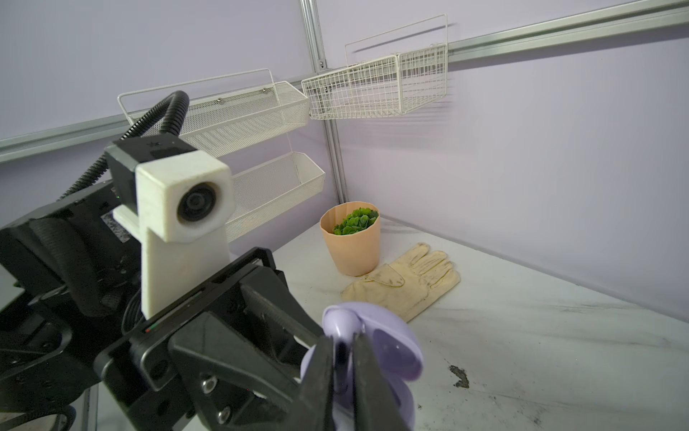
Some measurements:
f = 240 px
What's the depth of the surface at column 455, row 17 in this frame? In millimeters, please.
427 mm, roughly.
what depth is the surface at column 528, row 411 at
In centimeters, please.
The surface at column 528, row 411 sits about 30.4 cm away.
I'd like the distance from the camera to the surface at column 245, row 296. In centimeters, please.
Maybe 14.2 cm.
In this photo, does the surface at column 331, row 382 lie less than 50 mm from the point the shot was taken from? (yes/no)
no
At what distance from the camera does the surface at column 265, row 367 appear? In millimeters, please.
Looks like 106 mm.
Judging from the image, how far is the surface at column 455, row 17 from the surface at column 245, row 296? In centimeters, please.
They're about 53.1 cm apart.
